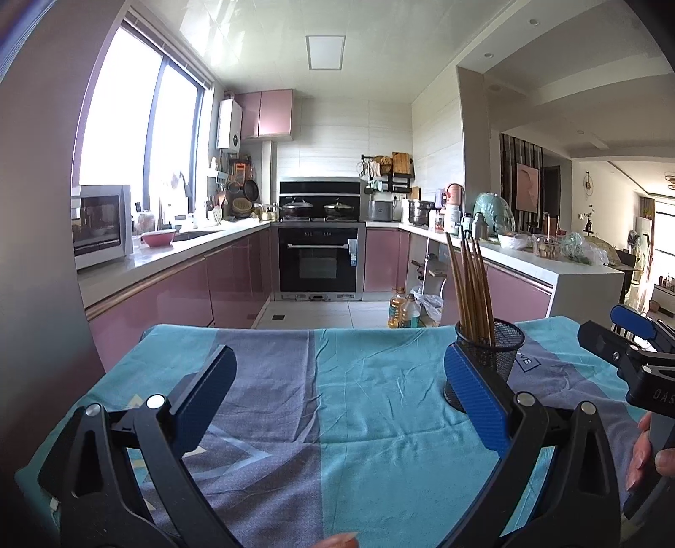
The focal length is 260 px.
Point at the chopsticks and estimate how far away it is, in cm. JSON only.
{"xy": [472, 290], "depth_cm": 30.1}
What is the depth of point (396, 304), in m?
1.931
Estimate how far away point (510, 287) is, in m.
0.822
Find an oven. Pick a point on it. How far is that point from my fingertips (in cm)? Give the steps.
Where the fingertips would meet: pixel (337, 341), depth ≈ 13.1 cm
Oven: pixel (319, 261), depth ≈ 246.8 cm
Ahead = object depth - fingertip depth = 246.8 - 13.1 = 233.7 cm
Right of the fingertips ≈ -17.4 cm
Down from the fingertips ≈ -14.8 cm
Total distance = √(ahead² + right² + down²) = √(233.7² + (-17.4)² + (-14.8)²) = 234.8 cm
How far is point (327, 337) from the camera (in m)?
0.420
